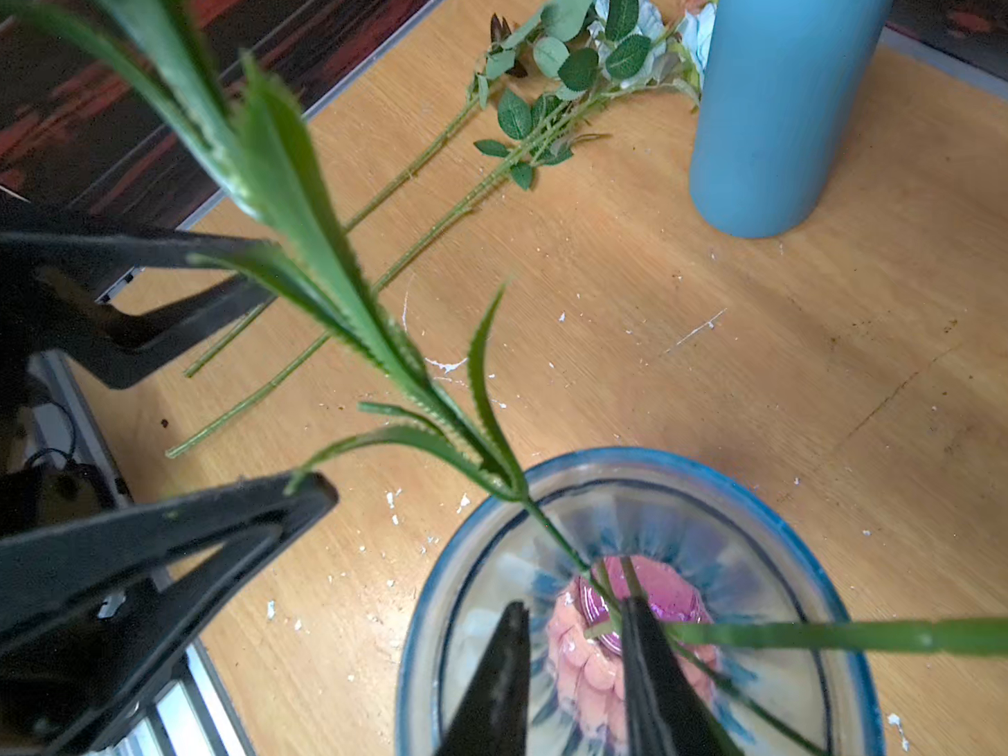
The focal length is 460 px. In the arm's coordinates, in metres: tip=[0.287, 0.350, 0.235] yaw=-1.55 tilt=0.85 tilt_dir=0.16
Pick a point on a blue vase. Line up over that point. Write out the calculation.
Blue vase: at (802, 10)
Going straight down, the gripper lands at: (620, 578)
Error right in the picture ≈ 0.104 m
Error up in the picture ≈ 0.241 m
Picture right, in the arm's axes = (cos(yaw), sin(yaw)) = (cos(-1.55), sin(-1.55)) = (0.021, -1.000)
Picture up, in the arm's axes = (-sin(yaw), cos(yaw)) = (1.000, 0.021)
Move = error right × picture right + error up × picture up = 0.104 × (0.021, -1.000) + 0.241 × (1.000, 0.021) = (0.243, -0.099) m
Goal = tip + move = (0.287, 0.350) + (0.243, -0.099) = (0.530, 0.251) m
Distance to move = √(0.243² + (-0.099)²) = 0.262 m
Lined up already (within 0.02 m)? 0.262 ≥ 0.02, so no
